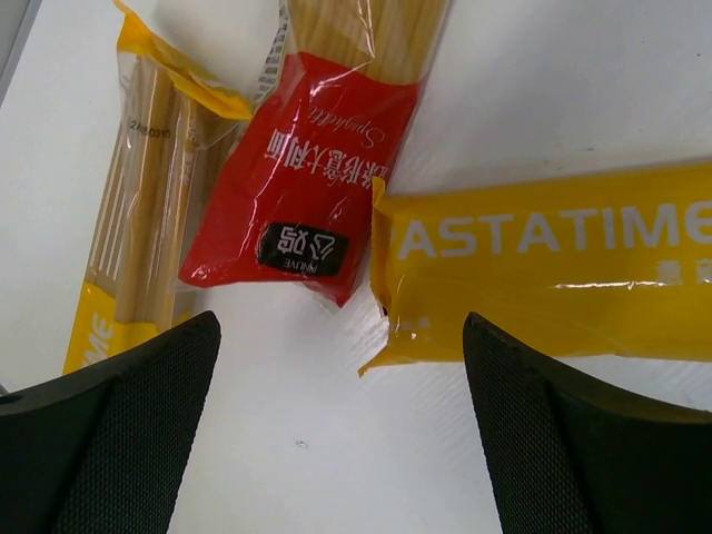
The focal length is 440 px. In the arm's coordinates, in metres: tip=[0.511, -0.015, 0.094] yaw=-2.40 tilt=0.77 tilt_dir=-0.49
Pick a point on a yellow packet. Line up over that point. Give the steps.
Yellow packet: pixel (586, 266)
Going straight down, the gripper lands at: (374, 294)
Error right in the picture ~ 0.083 m
Error up in the picture ~ 0.016 m
Picture right, in the arm's axes = (cos(yaw), sin(yaw)) = (cos(-2.40), sin(-2.40)) = (-0.737, -0.675)
Picture up, in the arm's axes = (-sin(yaw), cos(yaw)) = (0.675, -0.737)
Move = error right * picture right + error up * picture up = 0.083 * (-0.737, -0.675) + 0.016 * (0.675, -0.737) = (-0.050, -0.068) m
Goal = tip + move = (0.511, -0.015) + (-0.050, -0.068) = (0.461, -0.083) m
Length of the move = sqrt((-0.050)**2 + (-0.068)**2) = 0.084 m
Lined up before the move (within 0.02 m)? 0.084 >= 0.02, so no
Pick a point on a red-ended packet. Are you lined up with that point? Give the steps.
Red-ended packet: pixel (287, 217)
Going straight down, the gripper lands at: (374, 294)
Error right in the picture ~ -0.032 m
Error up in the picture ~ 0.033 m
Picture right, in the arm's axes = (cos(yaw), sin(yaw)) = (cos(-2.40), sin(-2.40)) = (-0.737, -0.675)
Picture up, in the arm's axes = (-sin(yaw), cos(yaw)) = (0.675, -0.737)
Move = error right * picture right + error up * picture up = -0.032 * (-0.737, -0.675) + 0.033 * (0.675, -0.737) = (0.046, -0.003) m
Goal = tip + move = (0.511, -0.015) + (0.046, -0.003) = (0.557, -0.018) m
Length of the move = sqrt(0.046**2 + (-0.003)**2) = 0.046 m
Lined up (within 0.02 m)? 0.046 >= 0.02, so no
